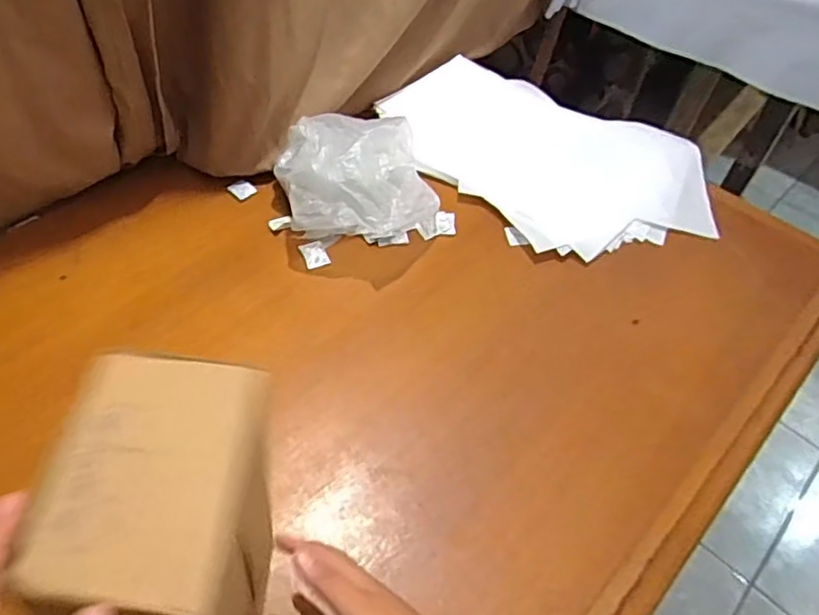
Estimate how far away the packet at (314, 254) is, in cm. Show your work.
Edge pixels: (310, 242), (319, 268)
True size ≈ 3.5 cm
Size in pixels = √((319 − 310)² + (268 − 242)²) = 28 px
Focal length ≈ 650 px
Distance = focal length × true size ÷ size in pixels = 650 × 3.5 ÷ 28 = 81.2 cm
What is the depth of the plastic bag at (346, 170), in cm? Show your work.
Edge pixels: (281, 188), (431, 188)
True size ≈ 19.1 cm
Size in pixels = 431 − 281 = 150 px
Distance = focal length × true size ÷ size in pixels = 650 × 19.1 ÷ 150 = 82.8 cm
